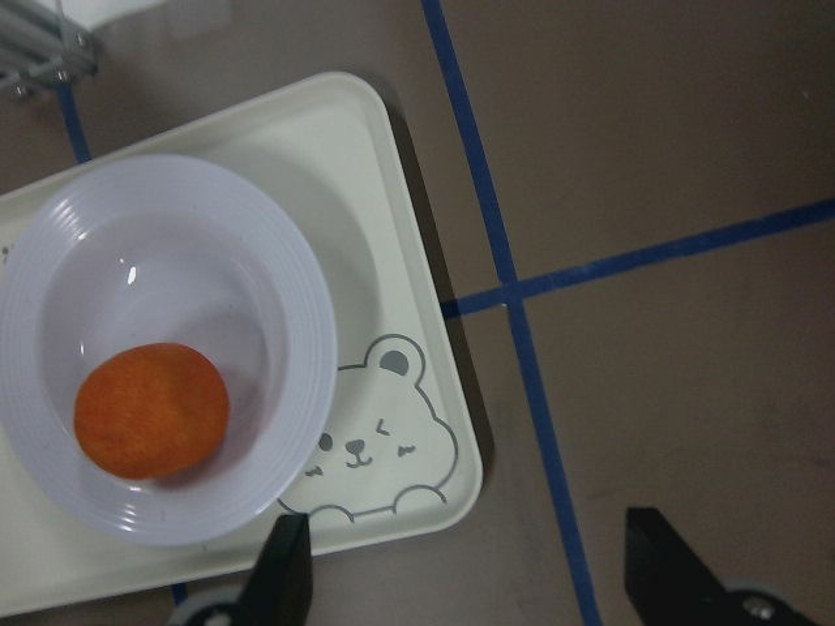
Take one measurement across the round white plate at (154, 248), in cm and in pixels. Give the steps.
Actual size ≈ 22.1 cm
Edge pixels: (168, 155), (168, 544)
Size in pixels = 544 − 155 = 389 px
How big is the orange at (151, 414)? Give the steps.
Actual size ≈ 7.1 cm
Edge pixels: (130, 349), (171, 474)
Size in pixels = √((171 − 130)² + (474 − 349)²) = 132 px
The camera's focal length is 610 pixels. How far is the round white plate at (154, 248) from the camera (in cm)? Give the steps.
Distance = focal length × actual size ÷ size in pixels = 610 × 22.1 ÷ 389 = 34.7 cm
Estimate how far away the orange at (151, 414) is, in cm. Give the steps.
Distance = focal length × actual size ÷ size in pixels = 610 × 7.1 ÷ 132 = 32.8 cm
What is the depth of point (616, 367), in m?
0.320
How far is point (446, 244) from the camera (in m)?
0.338
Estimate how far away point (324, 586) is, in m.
0.357
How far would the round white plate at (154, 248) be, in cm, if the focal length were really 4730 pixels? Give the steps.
Distance = focal length × actual size ÷ size in pixels = 4730 × 22.1 ÷ 389 = 268.7 cm
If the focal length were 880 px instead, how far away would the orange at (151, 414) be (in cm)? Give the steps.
Distance = focal length × actual size ÷ size in pixels = 880 × 7.1 ÷ 132 = 47.3 cm
